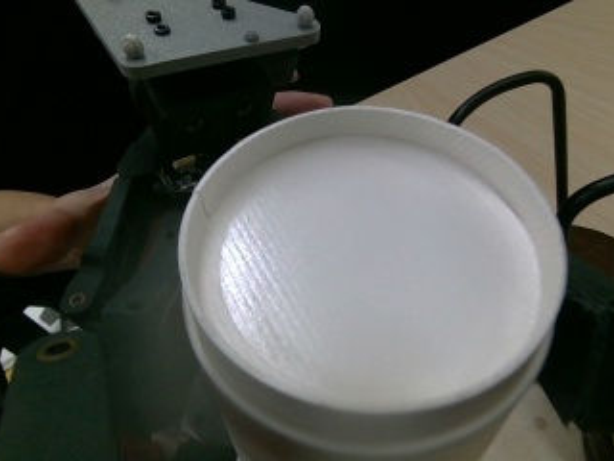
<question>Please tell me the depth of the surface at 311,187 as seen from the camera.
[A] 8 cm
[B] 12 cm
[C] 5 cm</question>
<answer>A</answer>
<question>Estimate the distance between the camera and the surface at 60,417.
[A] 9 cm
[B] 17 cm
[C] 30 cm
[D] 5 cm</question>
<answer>D</answer>
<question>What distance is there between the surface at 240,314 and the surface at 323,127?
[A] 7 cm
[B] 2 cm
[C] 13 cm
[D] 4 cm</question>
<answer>D</answer>
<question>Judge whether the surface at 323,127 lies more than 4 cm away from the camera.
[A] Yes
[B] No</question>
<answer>A</answer>
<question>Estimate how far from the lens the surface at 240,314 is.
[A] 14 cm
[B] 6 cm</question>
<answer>B</answer>
